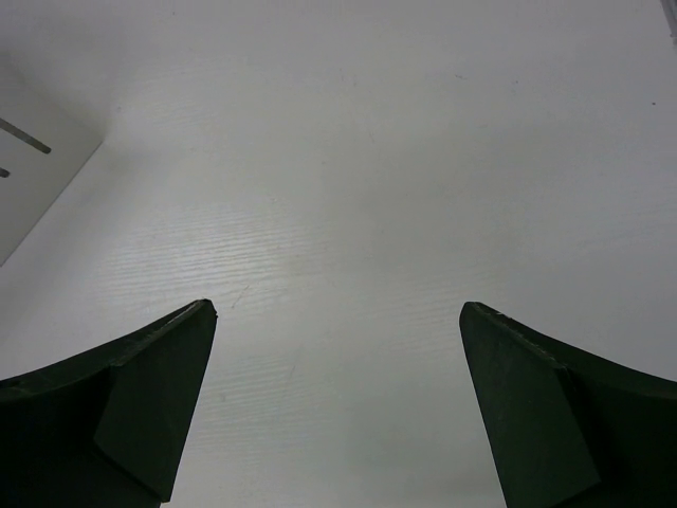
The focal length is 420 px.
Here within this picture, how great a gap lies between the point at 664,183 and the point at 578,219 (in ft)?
0.24

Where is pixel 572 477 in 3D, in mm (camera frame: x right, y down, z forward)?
(44, 42, 77)

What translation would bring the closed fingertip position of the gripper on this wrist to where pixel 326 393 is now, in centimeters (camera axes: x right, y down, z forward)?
(-0.6, 8.1, 15.3)

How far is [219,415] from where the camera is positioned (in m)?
0.31

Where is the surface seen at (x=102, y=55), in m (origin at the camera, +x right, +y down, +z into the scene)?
(-0.218, -0.184, 0.386)

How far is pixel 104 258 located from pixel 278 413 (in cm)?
19.0

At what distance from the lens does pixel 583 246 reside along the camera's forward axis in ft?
1.01

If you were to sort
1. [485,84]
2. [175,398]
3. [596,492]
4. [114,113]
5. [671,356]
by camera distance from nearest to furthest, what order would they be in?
[596,492] → [175,398] → [671,356] → [485,84] → [114,113]

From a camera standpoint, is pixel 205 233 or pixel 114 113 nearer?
pixel 205 233

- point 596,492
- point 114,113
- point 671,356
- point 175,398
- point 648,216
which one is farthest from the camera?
point 114,113

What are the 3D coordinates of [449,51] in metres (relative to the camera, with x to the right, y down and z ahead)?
(0.097, -0.171, 0.353)

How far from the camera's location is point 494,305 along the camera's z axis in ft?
1.00

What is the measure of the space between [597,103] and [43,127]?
43.2 centimetres

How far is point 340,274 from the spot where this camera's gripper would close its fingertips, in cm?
17.1

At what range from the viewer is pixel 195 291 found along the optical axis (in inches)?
12.92

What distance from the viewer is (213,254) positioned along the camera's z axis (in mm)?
333

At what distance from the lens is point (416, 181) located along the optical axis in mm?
331

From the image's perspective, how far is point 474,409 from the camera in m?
0.29

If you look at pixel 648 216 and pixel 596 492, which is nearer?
pixel 596 492

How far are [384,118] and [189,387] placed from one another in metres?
0.28

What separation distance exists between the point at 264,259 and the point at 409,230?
115 mm

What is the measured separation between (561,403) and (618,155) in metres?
0.32

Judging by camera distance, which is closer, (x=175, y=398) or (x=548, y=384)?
(x=548, y=384)

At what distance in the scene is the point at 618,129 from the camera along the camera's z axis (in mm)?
325

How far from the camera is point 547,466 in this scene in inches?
3.39

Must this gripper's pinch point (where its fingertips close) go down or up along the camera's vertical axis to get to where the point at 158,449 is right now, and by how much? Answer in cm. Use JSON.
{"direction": "down", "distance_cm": 3.0}

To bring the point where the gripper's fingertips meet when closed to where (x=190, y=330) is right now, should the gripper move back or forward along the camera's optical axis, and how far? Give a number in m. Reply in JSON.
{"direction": "back", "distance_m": 0.020}
